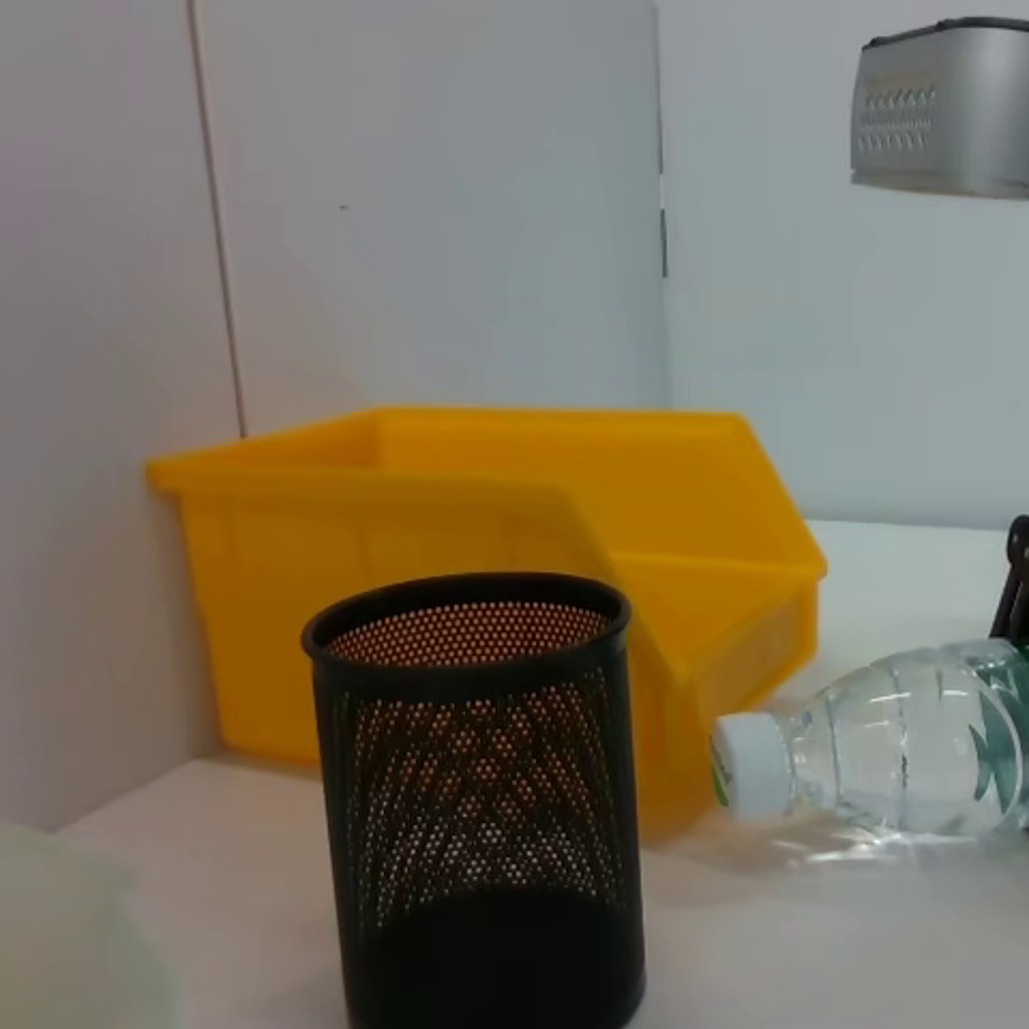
Sliding the camera sideways to centre the cap at pixel x=751, y=770, which way should it move, left or right?
right
Would the yellow bin at pixel x=672, y=509 be cut away before the middle if you cropped the photo bit by bit from its left side?
no
